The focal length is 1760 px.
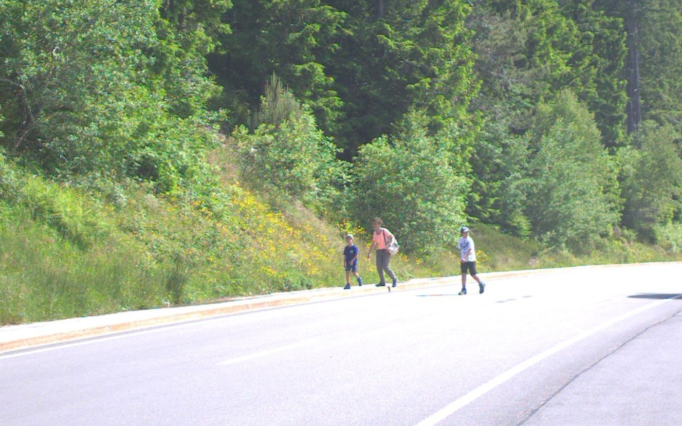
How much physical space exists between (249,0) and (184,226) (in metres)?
24.0

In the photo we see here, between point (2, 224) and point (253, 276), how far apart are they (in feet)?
30.2

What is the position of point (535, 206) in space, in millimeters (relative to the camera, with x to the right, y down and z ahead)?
(8350, -273, 75421)

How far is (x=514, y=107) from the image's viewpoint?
3099 inches

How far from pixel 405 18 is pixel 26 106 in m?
30.5

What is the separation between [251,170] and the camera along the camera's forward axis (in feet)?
165

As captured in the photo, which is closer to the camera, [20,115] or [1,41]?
[20,115]

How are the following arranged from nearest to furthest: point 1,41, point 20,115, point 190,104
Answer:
point 20,115, point 1,41, point 190,104

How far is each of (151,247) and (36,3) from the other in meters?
5.65

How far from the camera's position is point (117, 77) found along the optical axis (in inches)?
1460

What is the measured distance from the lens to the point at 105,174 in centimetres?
4030

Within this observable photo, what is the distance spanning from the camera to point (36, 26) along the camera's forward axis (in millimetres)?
37626

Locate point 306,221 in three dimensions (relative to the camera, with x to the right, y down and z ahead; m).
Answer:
(-0.99, 0.23, 50.56)

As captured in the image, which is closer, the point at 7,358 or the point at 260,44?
the point at 7,358

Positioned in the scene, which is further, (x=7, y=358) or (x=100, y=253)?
(x=100, y=253)

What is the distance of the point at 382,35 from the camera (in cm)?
6546

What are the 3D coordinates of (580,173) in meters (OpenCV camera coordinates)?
(10.58, -1.73, 77.70)

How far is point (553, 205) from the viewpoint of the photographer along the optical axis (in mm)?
78604

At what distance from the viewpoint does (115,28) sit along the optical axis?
36588mm

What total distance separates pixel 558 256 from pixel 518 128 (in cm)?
761

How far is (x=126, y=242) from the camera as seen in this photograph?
3602cm

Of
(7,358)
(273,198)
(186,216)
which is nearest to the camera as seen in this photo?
(7,358)

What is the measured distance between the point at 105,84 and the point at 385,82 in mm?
27324
